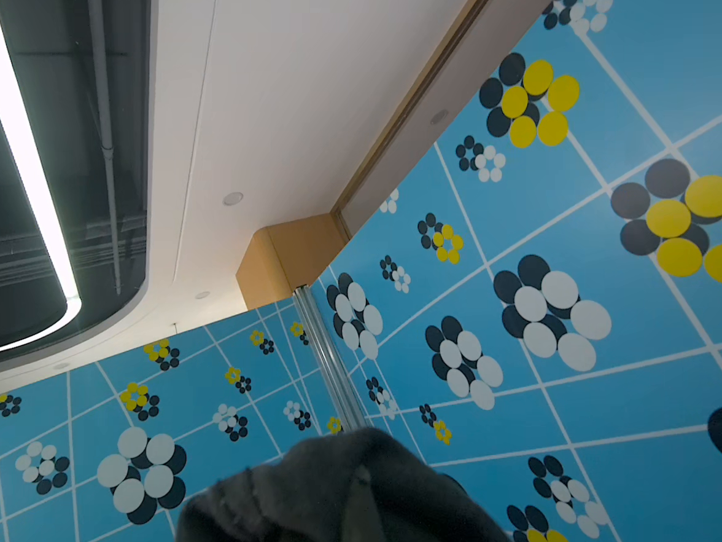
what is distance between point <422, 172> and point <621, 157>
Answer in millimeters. 258 mm
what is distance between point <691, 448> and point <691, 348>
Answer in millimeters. 95 mm
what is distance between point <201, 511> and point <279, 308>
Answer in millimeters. 860 mm
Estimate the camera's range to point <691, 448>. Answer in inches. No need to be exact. 17 in
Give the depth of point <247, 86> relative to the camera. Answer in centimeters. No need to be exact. 179 cm
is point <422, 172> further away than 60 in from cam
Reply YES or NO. NO
